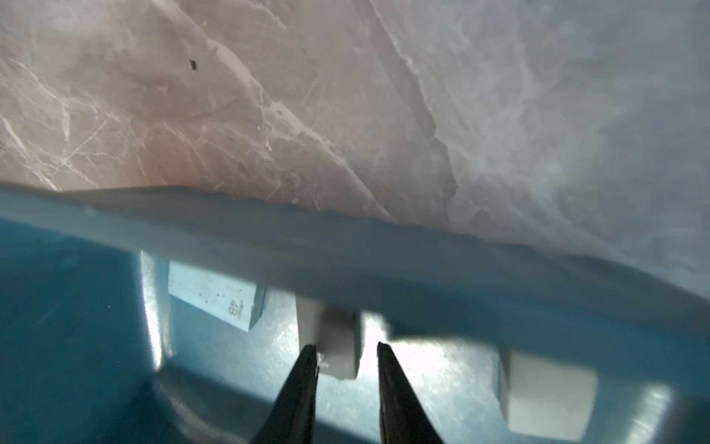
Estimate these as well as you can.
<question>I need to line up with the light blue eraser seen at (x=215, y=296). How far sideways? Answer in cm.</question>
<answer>left: 5.9 cm</answer>
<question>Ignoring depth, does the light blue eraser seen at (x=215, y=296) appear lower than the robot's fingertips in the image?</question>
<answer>no</answer>
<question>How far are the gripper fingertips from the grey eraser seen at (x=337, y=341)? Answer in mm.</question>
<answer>~7 mm</answer>
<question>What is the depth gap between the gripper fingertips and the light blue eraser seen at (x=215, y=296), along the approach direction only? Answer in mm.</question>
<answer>~20 mm</answer>
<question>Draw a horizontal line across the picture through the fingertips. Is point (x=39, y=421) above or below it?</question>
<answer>below</answer>
